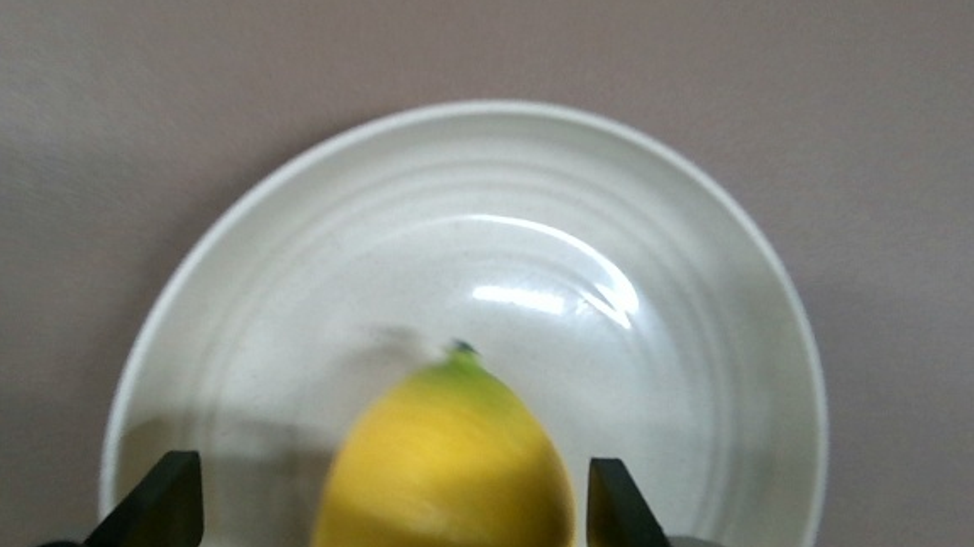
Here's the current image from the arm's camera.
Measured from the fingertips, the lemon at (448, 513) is 3.3 cm away.
